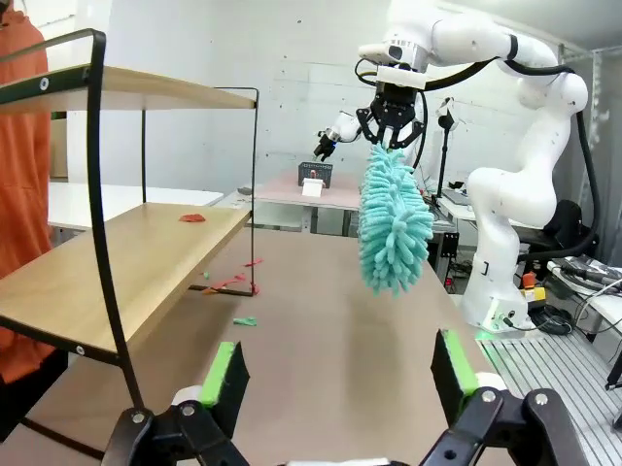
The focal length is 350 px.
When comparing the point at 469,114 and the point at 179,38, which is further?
the point at 469,114

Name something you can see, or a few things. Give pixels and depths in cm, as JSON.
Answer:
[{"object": "shelf", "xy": [127, 282], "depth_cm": 29.6}]

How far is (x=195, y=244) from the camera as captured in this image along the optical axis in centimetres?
40.8

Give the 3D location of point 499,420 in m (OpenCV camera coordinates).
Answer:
(0.055, 0.053, 0.083)

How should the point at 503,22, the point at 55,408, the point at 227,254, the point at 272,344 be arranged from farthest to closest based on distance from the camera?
the point at 503,22 > the point at 227,254 > the point at 272,344 > the point at 55,408

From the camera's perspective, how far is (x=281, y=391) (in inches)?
15.87

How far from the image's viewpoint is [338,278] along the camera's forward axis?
0.733 meters

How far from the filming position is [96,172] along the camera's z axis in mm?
166

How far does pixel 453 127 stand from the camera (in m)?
2.057

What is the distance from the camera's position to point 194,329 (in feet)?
1.676

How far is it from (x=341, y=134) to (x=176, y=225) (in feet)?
5.186

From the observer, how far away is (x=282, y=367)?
448 millimetres

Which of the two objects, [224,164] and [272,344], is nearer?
[272,344]

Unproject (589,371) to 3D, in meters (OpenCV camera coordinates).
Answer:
(0.675, 0.323, 0.618)

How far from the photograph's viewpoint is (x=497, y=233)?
2.514ft

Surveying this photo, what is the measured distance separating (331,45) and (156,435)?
3521mm

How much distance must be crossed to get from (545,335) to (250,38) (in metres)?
3.372

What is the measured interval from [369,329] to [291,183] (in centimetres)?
179.6
